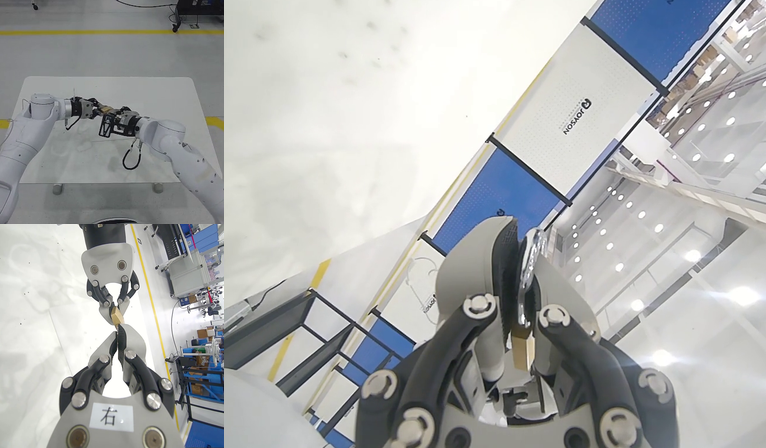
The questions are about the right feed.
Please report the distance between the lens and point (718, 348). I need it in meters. approximately 5.931 meters
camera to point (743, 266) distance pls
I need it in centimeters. approximately 641.4 centimeters
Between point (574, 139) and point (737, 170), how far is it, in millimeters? approximately 7724 millimeters
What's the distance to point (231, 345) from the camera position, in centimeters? approximately 153.5 centimeters
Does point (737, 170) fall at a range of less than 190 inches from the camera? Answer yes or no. no
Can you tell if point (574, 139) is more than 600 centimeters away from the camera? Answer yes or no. no
